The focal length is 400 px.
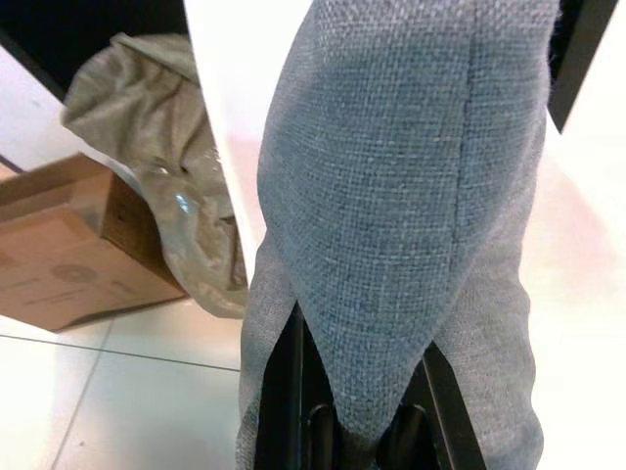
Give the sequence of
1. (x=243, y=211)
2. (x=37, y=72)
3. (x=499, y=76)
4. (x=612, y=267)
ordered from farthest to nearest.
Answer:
(x=37, y=72), (x=243, y=211), (x=612, y=267), (x=499, y=76)

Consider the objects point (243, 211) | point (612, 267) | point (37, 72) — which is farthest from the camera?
point (37, 72)

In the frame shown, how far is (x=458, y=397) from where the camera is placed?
6.8cm

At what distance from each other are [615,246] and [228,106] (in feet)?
1.330

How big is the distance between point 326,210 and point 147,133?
1.858ft

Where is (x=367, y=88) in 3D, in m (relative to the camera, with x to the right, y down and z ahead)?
(0.009, -0.021, 0.059)

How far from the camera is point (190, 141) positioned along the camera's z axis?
0.562 meters

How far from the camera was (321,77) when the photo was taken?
65 mm

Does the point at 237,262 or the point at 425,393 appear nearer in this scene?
the point at 425,393

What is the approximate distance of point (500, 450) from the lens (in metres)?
0.097

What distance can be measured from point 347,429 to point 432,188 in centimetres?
4.0

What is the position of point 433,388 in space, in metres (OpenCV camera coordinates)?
(0.021, 0.027, 0.067)

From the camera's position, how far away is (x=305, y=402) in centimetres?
6.3

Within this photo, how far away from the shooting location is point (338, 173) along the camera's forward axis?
6.1cm

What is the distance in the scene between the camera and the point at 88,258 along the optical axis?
0.809m

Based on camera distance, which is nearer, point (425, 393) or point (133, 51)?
point (425, 393)

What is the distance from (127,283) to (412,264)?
93.4cm

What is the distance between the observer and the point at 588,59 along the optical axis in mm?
488

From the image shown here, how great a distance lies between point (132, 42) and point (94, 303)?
672 mm

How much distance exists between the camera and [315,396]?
0.211 ft

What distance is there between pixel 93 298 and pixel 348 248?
102.1cm

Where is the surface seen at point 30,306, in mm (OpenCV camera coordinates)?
(-654, 183, 932)

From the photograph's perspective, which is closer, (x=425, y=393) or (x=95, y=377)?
(x=425, y=393)
